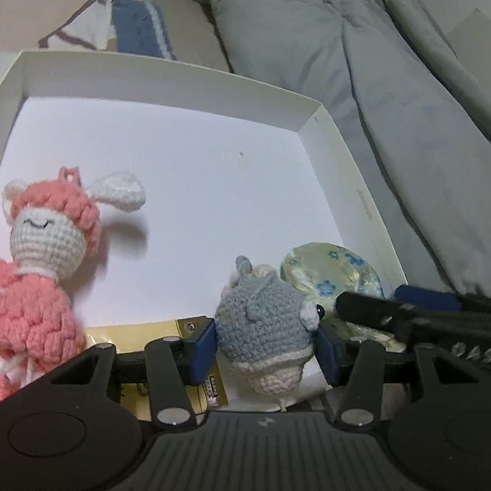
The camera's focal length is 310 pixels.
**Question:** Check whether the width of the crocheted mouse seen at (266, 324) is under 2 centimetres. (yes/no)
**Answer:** No

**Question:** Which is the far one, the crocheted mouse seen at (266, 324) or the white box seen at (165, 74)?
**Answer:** The white box

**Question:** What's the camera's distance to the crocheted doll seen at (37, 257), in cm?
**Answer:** 11.7 centimetres

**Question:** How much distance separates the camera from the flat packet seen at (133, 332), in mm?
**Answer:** 144 millimetres

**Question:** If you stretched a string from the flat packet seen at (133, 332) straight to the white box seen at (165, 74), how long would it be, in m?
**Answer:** 0.217 metres

